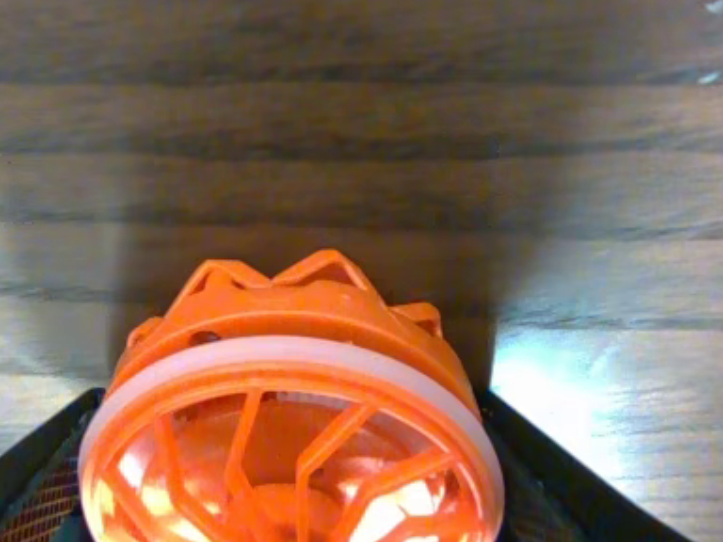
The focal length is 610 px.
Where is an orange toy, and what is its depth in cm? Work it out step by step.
Position in the image: (285, 430)
Edge pixels: (106, 397), (473, 397)
Apparent size = 473 - 106 = 367 px
Real size ≈ 4.5 cm
Depth = focal length * real size / apparent size = 610 * 4.5 / 367 = 7.5 cm
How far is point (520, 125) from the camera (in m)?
0.074
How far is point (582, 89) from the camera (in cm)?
7.2
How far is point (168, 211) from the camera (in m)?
0.083
